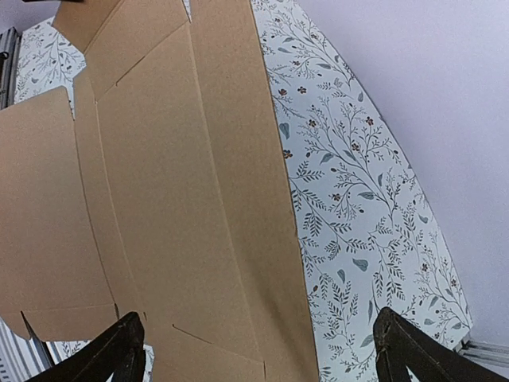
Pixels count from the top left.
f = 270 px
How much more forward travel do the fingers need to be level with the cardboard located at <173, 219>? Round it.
4 inches
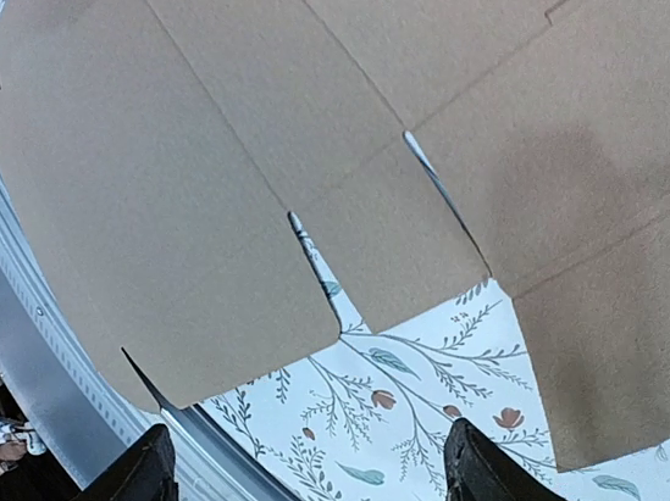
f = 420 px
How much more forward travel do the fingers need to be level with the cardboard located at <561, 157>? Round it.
2 inches
